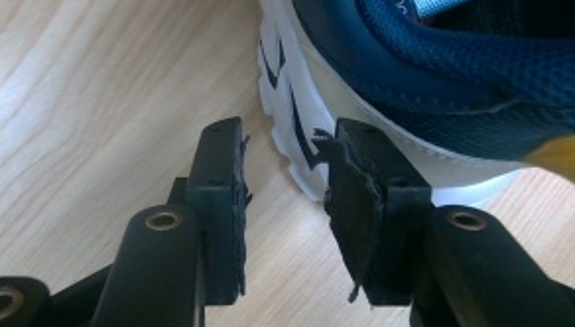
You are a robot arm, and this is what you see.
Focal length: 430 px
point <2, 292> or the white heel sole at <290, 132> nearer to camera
Point <2, 292>
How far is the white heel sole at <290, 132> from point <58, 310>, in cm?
8.4 centimetres
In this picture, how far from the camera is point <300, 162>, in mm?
142 millimetres
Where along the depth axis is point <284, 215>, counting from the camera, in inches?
6.1 inches
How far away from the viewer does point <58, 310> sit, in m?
0.065 metres
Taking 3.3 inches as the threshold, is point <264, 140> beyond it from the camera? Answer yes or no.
Yes
